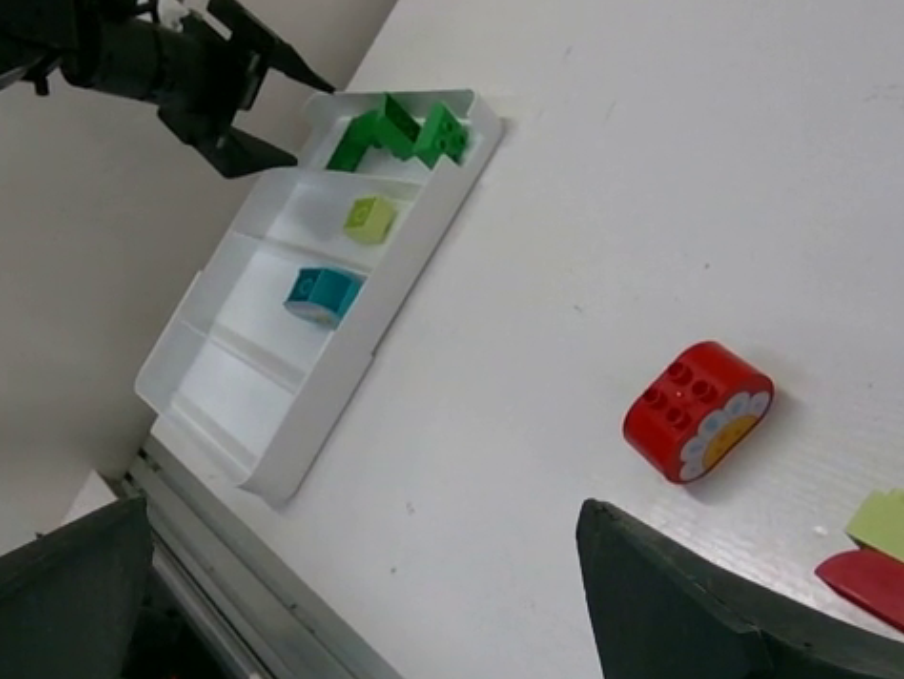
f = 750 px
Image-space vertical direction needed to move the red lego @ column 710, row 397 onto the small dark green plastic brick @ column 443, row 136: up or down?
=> Up
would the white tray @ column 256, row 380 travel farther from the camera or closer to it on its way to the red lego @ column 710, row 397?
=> Closer
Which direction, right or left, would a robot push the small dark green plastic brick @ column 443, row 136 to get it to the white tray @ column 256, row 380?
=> Left
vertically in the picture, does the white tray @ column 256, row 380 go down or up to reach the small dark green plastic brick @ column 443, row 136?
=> Up
